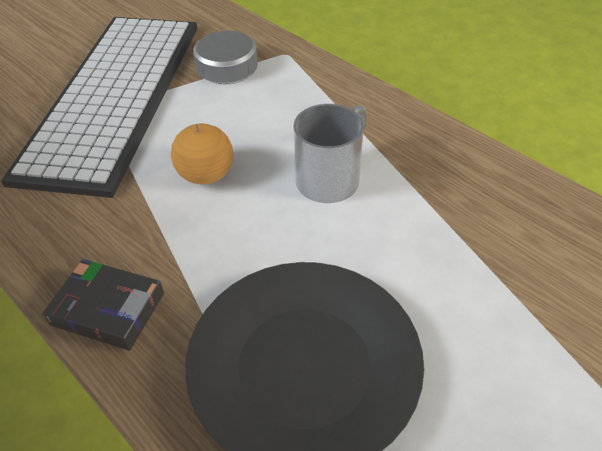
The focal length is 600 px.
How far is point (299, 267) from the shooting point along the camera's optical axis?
0.574m

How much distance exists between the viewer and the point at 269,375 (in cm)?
51.6

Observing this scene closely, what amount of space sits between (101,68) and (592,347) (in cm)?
67.9

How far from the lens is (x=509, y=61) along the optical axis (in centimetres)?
225.2

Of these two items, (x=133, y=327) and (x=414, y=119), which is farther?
(x=414, y=119)

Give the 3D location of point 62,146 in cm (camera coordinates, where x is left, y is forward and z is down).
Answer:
(28.0, 70.3, -9.3)

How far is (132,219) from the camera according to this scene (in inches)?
25.48

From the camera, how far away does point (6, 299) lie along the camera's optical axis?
157.2cm

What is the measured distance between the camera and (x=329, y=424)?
19.15 inches

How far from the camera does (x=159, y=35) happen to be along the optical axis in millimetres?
861

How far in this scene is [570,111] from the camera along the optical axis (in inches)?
80.54

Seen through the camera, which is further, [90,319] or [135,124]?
[135,124]

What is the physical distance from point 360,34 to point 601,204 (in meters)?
1.896

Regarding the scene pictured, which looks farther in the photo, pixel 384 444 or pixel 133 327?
pixel 133 327

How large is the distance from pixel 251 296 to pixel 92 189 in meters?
0.236

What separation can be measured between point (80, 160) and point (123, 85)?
0.146 metres

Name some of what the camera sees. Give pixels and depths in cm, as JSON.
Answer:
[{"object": "mug", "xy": [329, 164], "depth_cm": 61.3}, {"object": "box", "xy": [104, 304], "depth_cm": 54.7}, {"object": "keyboard", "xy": [103, 110], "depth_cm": 74.8}, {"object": "can", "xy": [226, 57], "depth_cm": 78.7}]

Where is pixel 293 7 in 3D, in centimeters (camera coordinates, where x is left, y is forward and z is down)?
(3.0, 254.4, -92.7)
